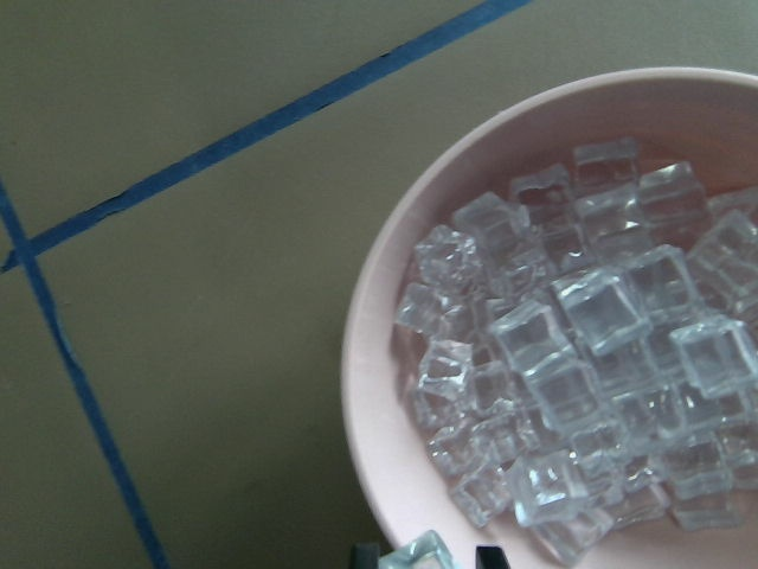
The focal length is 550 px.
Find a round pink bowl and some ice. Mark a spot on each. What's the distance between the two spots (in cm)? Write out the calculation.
Round pink bowl: pixel (695, 115), depth ≈ 18.5 cm
Ice: pixel (598, 302), depth ≈ 21.4 cm
Gap across the image ≈ 6.8 cm
Depth gap = 21.4 − 18.5 = 2.9 cm
Distance = √(gap across the image² + depth gap²) = √(6.8² + 2.9²) = 7.4 cm
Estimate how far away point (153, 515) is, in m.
0.310
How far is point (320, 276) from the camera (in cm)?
28.8
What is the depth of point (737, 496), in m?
0.220
